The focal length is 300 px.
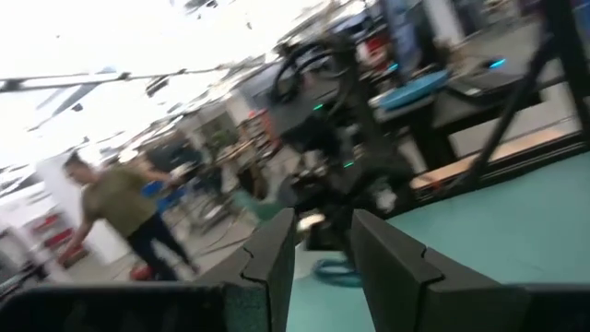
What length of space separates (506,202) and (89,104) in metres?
5.085

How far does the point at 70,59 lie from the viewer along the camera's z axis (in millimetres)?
3036

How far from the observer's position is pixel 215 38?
449.0 cm

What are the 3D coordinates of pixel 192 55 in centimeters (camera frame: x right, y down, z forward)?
(-155.5, -166.9, 437.1)

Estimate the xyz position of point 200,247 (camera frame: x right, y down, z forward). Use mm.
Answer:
(-1230, 989, 3763)

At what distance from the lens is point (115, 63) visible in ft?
11.411

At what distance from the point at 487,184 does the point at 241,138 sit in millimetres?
4647

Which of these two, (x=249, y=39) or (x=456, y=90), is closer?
(x=456, y=90)

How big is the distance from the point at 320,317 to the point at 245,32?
191.31 inches

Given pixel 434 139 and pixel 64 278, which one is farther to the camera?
pixel 64 278

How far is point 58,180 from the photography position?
412.4 cm

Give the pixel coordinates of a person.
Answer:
(120,212)

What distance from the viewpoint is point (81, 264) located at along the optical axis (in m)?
4.633

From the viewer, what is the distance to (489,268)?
1.431 feet

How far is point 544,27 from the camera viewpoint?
1.621 ft

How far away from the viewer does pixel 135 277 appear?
9.533 feet

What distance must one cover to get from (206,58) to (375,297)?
4929 mm

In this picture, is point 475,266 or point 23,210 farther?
point 23,210
